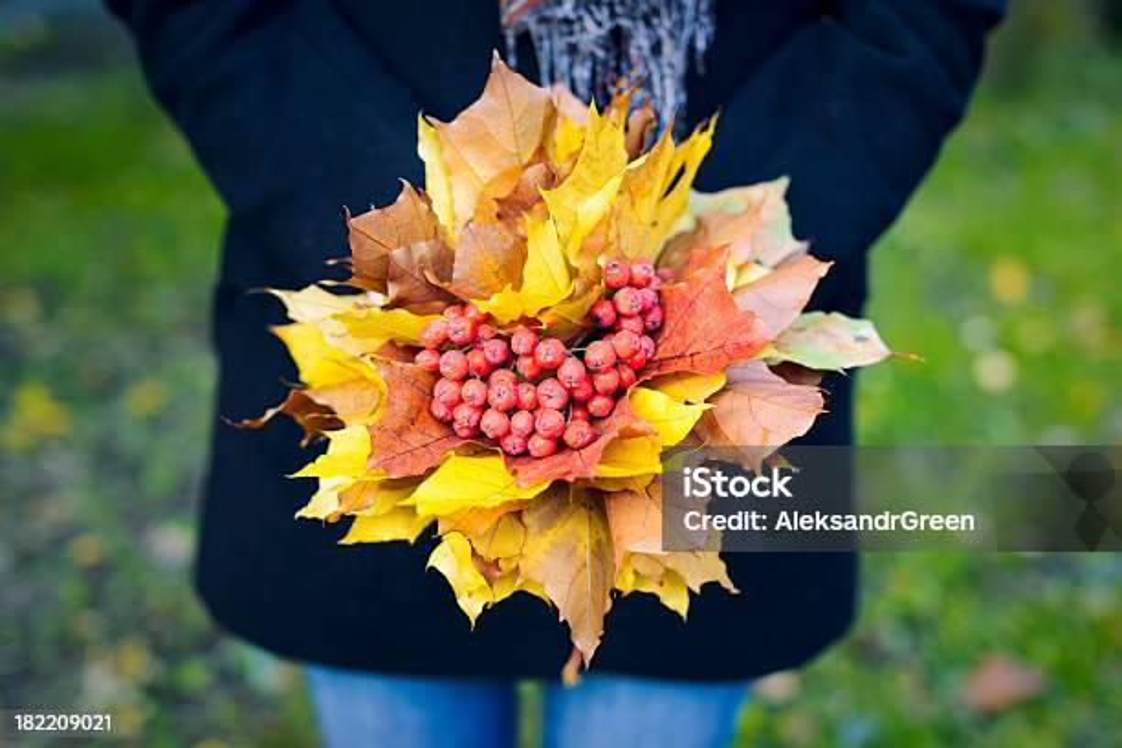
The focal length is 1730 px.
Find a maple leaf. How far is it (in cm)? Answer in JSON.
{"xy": [571, 561], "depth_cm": 103.7}
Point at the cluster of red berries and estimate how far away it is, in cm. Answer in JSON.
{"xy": [541, 367], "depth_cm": 103.2}
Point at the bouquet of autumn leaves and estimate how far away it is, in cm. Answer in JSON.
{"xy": [554, 354], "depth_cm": 103.0}
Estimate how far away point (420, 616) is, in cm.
134.7
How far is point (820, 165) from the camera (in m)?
1.280
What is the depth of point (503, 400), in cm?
102.2
